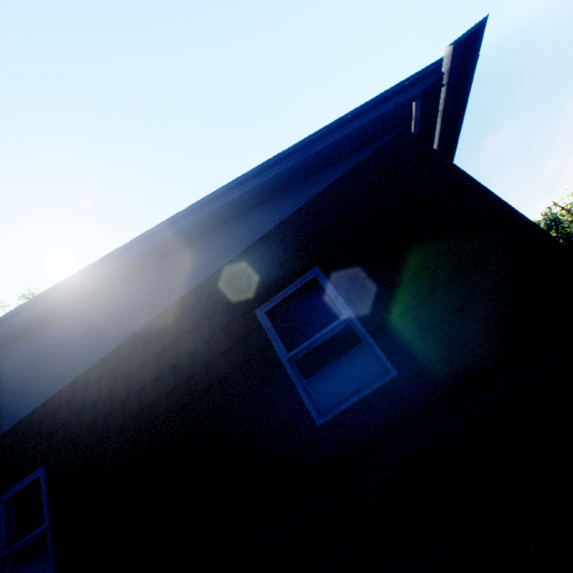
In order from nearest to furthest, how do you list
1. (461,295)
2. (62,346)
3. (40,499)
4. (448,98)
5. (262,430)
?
(461,295)
(262,430)
(448,98)
(62,346)
(40,499)

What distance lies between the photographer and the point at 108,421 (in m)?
4.13

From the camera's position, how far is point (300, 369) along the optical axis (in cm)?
1097

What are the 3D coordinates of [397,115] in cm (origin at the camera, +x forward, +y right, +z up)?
(377, 147, 224)

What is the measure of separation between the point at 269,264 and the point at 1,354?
5670 mm

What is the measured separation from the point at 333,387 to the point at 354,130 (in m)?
11.2

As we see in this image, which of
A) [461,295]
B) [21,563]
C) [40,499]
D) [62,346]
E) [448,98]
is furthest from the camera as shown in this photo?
[21,563]

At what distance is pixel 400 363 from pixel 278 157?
115 inches

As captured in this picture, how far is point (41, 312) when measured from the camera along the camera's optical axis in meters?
4.76

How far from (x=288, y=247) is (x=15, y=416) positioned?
541cm

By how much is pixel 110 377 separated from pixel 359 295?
12.8 ft

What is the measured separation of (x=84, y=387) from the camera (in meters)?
4.49

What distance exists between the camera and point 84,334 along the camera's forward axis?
4867 mm

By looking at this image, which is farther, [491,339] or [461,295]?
[461,295]

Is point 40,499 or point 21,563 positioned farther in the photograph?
point 21,563

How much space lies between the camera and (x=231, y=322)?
3.93 metres

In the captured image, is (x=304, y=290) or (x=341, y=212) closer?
(x=341, y=212)

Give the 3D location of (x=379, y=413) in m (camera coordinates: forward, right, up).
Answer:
(2.97, 0.96, -1.31)

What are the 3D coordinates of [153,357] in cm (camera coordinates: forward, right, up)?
(420, -195, -104)

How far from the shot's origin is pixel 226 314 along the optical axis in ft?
13.1

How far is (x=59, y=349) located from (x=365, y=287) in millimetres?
5234

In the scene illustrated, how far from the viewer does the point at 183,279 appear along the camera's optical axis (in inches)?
176

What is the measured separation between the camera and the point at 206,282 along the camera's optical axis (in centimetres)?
430
